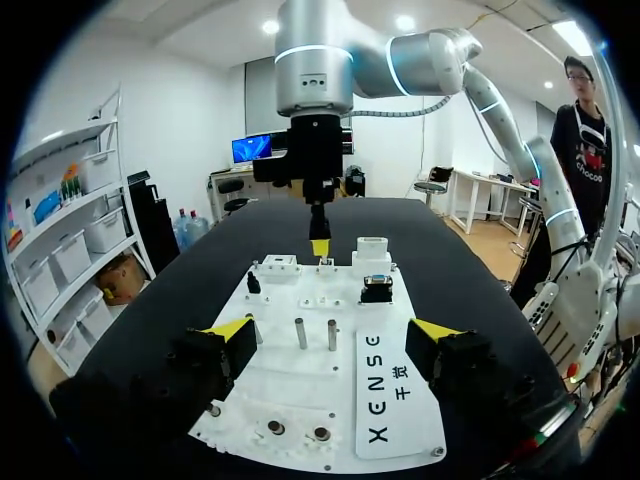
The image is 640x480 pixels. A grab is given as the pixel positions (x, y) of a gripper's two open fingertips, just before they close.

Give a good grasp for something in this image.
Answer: [[255, 269], [302, 267]]

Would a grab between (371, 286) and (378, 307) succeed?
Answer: Yes

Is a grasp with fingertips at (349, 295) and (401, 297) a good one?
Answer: Yes

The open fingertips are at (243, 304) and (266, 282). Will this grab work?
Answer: Yes

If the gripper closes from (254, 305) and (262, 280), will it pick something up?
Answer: Yes

